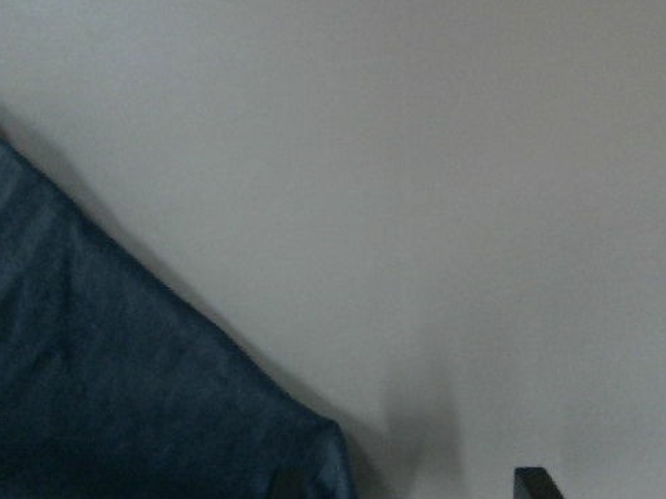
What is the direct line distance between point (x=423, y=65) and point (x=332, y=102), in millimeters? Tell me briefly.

Somewhere around 29 mm.

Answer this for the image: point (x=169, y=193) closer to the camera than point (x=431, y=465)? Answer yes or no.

No

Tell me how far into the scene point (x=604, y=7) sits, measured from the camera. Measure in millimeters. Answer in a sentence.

It's about 183 mm away.

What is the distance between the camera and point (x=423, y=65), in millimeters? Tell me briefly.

Somewhere near 189 mm.

